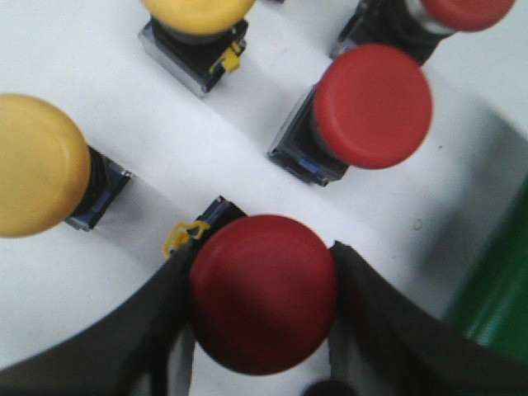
the spot where the red button at (373, 101) is: what camera-relative move (left/right, up/down, forward/back) gets the yellow domed button at (44, 156) there?
3.6in right, 0.7in up, 0.7in forward

Is the width of the red button at (373, 101) too great for fingers that open to 2in?
no

